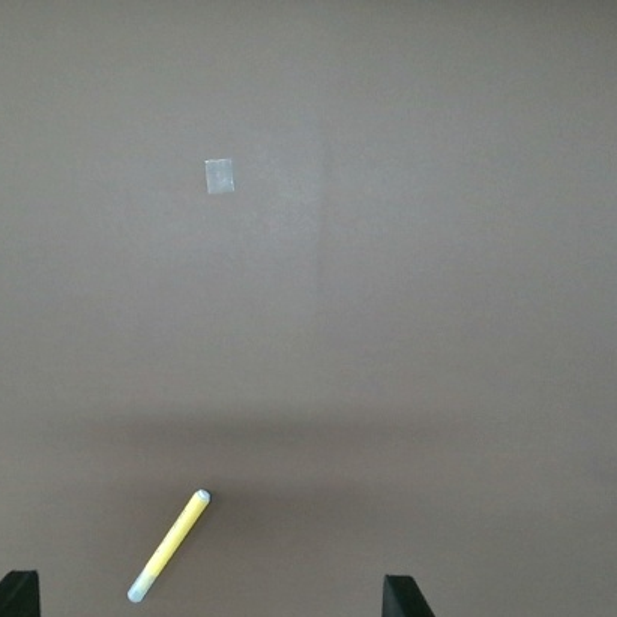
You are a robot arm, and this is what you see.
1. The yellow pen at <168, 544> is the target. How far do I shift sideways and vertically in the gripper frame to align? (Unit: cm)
6.8 cm left, then 14.3 cm down.
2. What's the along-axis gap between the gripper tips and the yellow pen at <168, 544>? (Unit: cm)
38.5 cm.
